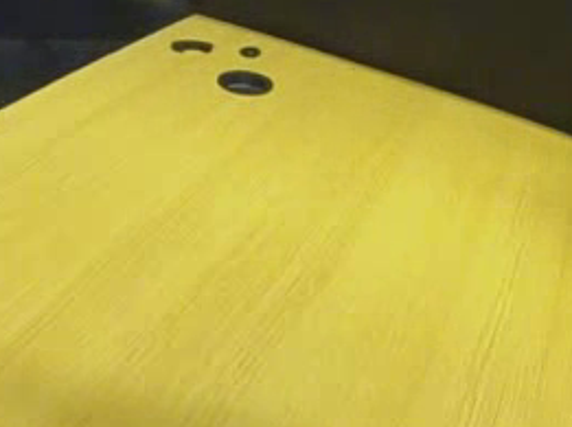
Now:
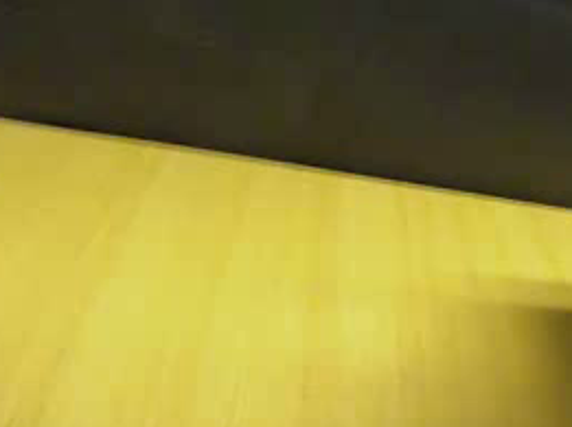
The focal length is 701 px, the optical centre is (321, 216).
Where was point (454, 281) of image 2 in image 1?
out of view
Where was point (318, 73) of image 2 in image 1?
out of view
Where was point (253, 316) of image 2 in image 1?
[513, 246]
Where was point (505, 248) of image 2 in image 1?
out of view
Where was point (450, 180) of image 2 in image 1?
out of view
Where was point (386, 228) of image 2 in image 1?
out of view
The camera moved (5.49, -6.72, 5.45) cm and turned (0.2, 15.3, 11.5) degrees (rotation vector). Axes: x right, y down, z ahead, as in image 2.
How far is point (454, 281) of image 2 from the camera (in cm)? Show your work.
Match in image 1: out of view, so can't triangulate
Estimated depth ≈ 56.0 cm
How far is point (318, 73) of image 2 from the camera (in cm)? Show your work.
Match in image 1: out of view, so can't triangulate
Estimated depth ≈ 58.1 cm
